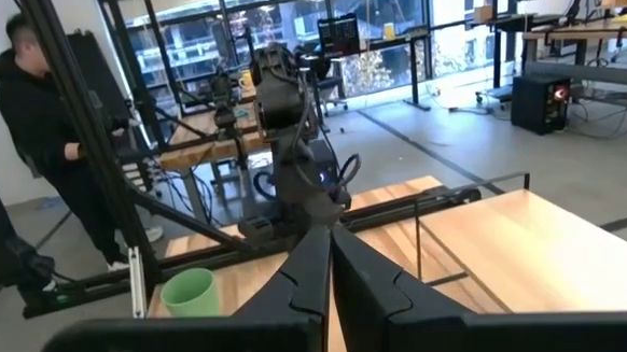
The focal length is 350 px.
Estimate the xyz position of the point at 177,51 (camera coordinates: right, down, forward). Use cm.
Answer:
(-175.9, -161.0, 449.3)

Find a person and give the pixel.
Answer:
(41,107)

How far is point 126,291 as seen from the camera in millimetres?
767

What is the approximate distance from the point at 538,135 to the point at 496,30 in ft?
4.838

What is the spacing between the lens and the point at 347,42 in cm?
428.3

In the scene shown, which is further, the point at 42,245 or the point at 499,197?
the point at 42,245

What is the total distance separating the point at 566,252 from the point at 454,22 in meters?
4.947

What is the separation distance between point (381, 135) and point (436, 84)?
61.24 inches

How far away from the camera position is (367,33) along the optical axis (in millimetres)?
4613

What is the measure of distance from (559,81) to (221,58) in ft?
12.150

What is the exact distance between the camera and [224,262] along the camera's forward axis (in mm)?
795

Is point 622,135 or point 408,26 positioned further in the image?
point 408,26

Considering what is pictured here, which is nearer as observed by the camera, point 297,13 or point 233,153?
point 233,153

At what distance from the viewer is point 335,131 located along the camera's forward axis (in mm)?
4481

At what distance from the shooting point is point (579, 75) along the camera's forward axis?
128.93 inches

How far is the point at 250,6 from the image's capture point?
4424mm

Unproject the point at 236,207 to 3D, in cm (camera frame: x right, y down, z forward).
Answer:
(-58.1, 23.5, 263.1)

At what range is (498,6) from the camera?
4.066m
